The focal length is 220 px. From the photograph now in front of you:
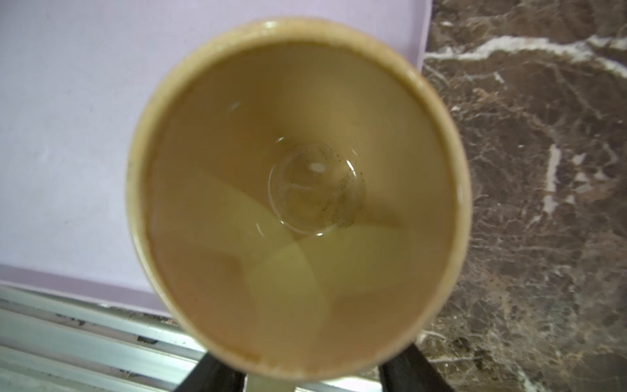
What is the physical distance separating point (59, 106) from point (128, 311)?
0.464ft

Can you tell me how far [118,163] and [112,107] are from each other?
0.111 feet

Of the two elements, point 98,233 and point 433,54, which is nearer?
point 433,54

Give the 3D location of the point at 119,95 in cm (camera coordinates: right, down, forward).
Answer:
(-12.5, -6.1, 14.4)

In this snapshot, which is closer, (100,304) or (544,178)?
(544,178)

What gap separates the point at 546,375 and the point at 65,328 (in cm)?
34.9

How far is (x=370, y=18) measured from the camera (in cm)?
12.8

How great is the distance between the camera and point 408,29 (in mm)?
125

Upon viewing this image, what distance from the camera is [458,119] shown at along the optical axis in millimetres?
135

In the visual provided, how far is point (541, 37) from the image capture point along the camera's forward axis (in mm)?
127

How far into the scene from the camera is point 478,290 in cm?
14.5

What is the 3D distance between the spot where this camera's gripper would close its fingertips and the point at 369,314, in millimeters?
39

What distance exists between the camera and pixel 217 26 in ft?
0.443

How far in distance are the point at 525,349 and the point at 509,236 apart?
2.91 inches

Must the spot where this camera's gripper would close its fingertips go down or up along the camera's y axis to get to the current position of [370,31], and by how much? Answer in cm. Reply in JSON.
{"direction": "up", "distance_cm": 14.0}

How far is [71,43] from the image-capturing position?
143 millimetres

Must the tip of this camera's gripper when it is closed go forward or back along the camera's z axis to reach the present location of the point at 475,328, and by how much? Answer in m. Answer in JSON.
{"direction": "forward", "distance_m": 0.053}

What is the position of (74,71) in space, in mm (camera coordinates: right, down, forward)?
(-156, -76, 144)

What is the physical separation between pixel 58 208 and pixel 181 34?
0.470ft

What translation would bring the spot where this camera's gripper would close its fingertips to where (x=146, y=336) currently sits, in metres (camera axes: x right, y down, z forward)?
(-0.125, 0.050, 0.073)

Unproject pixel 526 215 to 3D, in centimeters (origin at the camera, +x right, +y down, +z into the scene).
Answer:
(13.5, 1.2, 13.8)

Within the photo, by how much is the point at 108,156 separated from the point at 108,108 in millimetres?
30

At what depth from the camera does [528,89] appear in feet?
0.428

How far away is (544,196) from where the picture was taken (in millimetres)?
136
